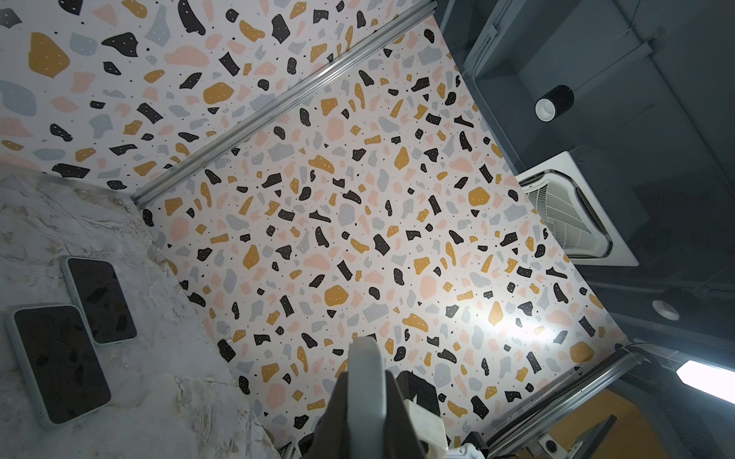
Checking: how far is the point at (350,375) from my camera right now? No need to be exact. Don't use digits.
Seven centimetres
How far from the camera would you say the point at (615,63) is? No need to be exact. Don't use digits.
Two hundred one centimetres
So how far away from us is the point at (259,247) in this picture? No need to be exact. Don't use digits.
Seventy-two centimetres
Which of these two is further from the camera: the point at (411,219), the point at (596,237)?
The point at (596,237)
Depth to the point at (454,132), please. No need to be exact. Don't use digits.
Seventy-seven centimetres
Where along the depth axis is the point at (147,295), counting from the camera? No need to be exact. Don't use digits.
Fifty-three centimetres
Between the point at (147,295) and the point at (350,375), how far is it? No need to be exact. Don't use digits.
Sixty-four centimetres
